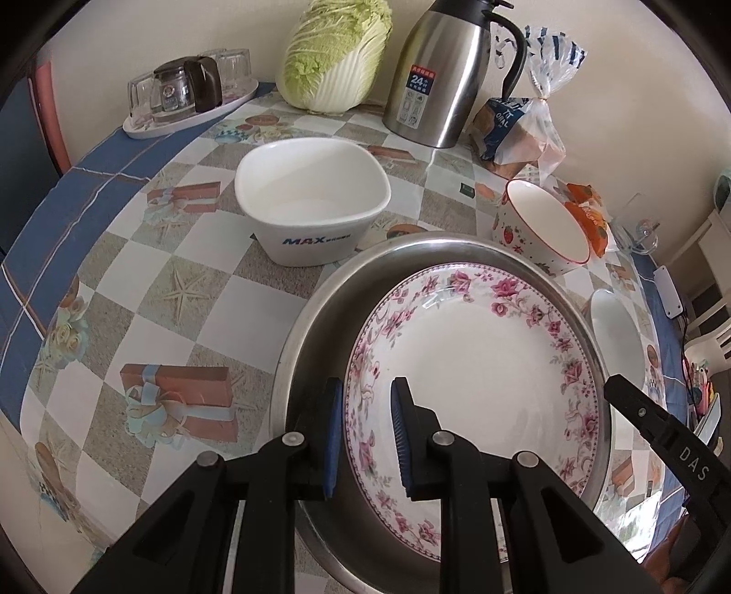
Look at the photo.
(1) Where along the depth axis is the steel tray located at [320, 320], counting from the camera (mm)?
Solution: 131 mm.
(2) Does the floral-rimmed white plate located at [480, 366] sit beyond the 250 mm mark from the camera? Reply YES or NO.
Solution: NO.
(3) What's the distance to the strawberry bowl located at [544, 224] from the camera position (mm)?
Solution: 272 mm.
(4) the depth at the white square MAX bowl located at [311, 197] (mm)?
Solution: 252 mm.
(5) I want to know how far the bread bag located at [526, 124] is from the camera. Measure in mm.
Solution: 270 mm.
